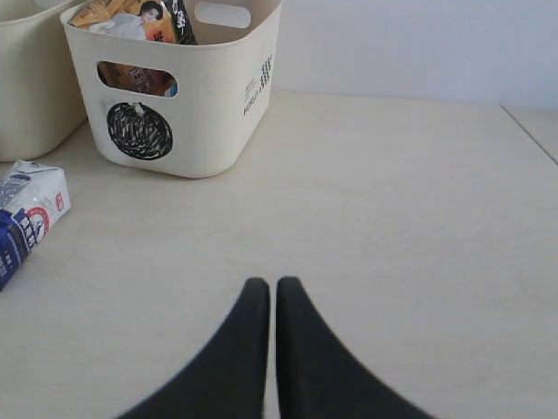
The spot at [335, 248] is further than the spot at [17, 233] by how much (mm)? 60 mm
Tell me the distance from the camera to the spot at [83, 109]. (Unit: mm) 522 mm
Estimate depth: the spot at [504, 344]. (Unit: mm) 329 mm
Work out how much farther the spot at [339, 110] lies from the camera than the spot at [438, 170] does. (Unit: mm) 108 mm
How far is the spot at [504, 344] located from the spot at [335, 248] (mm)? 145 mm
How far away from the viewer does the spot at [487, 187] sit (mm)? 490 mm
